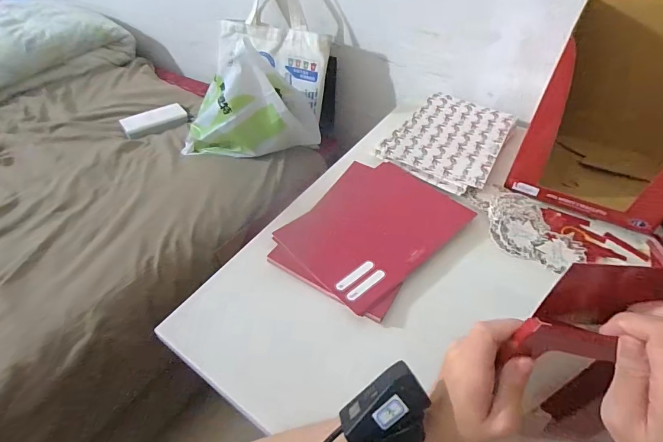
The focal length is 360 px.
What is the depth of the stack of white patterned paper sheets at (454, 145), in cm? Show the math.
Edge pixels: (384, 138), (484, 187)
Real span ≈ 21.3 cm
Span in pixels = √((484 − 384)² + (187 − 138)²) = 111 px
Distance = focal length × real span ÷ span in pixels = 360 × 21.3 ÷ 111 = 69.1 cm
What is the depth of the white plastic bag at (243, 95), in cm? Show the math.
Edge pixels: (185, 140), (320, 140)
Real span ≈ 31.4 cm
Span in pixels = 320 − 185 = 135 px
Distance = focal length × real span ÷ span in pixels = 360 × 31.4 ÷ 135 = 83.7 cm
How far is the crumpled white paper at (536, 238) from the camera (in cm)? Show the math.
Edge pixels: (493, 198), (565, 271)
Real span ≈ 15.3 cm
Span in pixels = √((565 − 493)² + (271 − 198)²) = 103 px
Distance = focal length × real span ÷ span in pixels = 360 × 15.3 ÷ 103 = 53.5 cm
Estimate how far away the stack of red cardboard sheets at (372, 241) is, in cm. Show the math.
Edge pixels: (416, 177), (316, 288)
Real span ≈ 22.6 cm
Span in pixels = √((416 − 316)² + (288 − 177)²) = 149 px
Distance = focal length × real span ÷ span in pixels = 360 × 22.6 ÷ 149 = 54.6 cm
